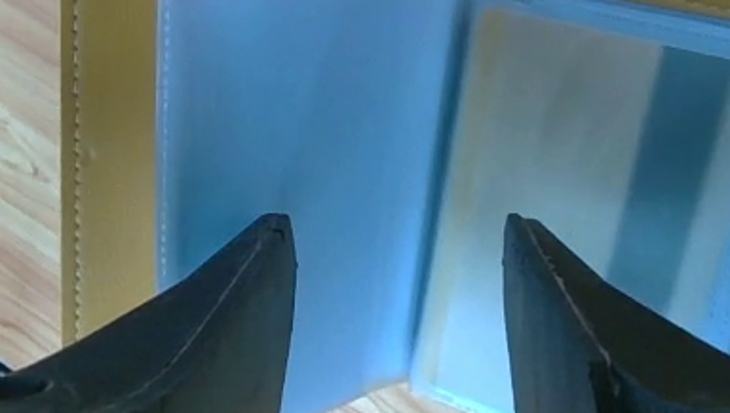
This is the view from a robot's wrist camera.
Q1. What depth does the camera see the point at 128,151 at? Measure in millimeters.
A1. 146

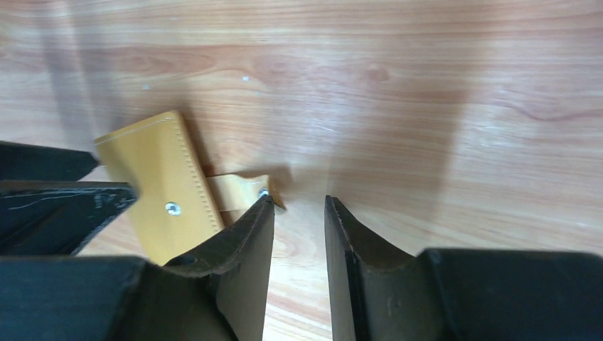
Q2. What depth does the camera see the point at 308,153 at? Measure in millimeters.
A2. 148

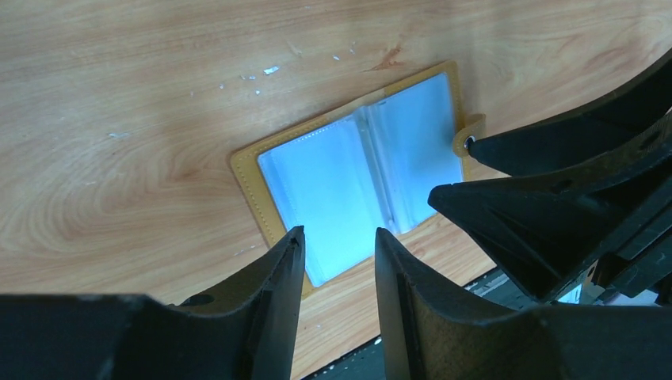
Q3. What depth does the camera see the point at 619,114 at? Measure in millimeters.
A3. 166

